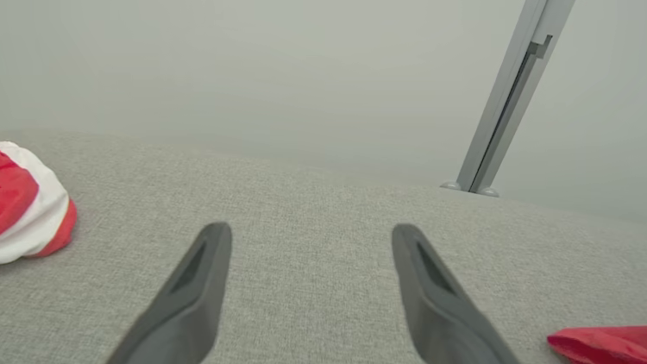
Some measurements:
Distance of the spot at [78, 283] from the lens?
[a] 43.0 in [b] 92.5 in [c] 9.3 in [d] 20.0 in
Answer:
c
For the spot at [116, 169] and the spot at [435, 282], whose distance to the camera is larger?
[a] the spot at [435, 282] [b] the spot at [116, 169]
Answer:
b
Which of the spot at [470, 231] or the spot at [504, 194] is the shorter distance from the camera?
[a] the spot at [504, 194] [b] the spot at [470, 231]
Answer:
b
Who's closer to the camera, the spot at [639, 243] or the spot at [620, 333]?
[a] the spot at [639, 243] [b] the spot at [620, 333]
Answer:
b
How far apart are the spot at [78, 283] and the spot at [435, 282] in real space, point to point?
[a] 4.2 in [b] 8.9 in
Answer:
b
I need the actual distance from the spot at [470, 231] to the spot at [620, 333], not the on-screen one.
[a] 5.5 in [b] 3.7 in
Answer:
a
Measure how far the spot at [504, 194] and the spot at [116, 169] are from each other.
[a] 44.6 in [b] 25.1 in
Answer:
b
